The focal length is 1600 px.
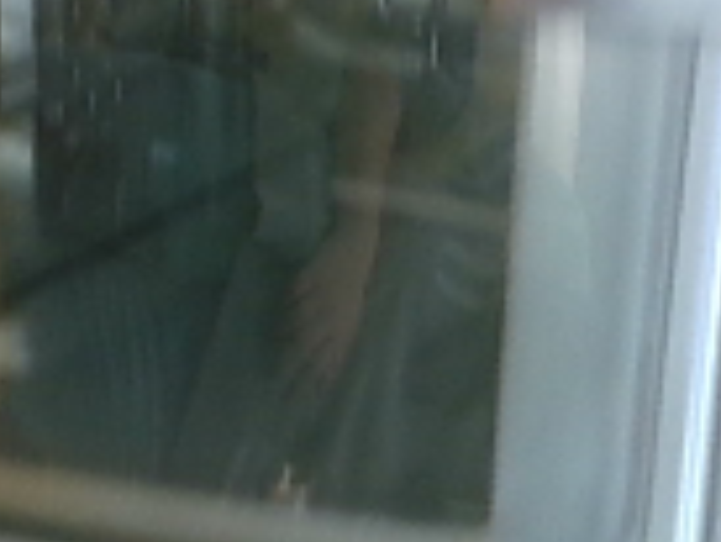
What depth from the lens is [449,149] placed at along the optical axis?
0.191 meters

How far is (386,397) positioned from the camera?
0.196 meters

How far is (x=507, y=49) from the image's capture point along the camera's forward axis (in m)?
0.179

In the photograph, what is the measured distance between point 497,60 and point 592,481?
49mm

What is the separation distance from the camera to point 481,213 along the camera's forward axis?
187 millimetres

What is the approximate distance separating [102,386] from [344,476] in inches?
1.46

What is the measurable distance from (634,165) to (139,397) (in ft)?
0.242

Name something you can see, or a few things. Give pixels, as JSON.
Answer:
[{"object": "glass door", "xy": [76, 113]}]

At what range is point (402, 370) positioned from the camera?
0.640 ft

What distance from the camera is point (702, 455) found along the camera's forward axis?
0.188 meters

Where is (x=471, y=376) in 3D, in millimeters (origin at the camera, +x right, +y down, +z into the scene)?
(13, 12, 190)

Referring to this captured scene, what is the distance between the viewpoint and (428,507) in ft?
0.633

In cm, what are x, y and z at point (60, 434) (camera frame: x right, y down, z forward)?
(-3.9, 2.1, 21.0)

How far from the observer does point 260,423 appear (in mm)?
203

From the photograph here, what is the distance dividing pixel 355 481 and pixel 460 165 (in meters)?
0.040
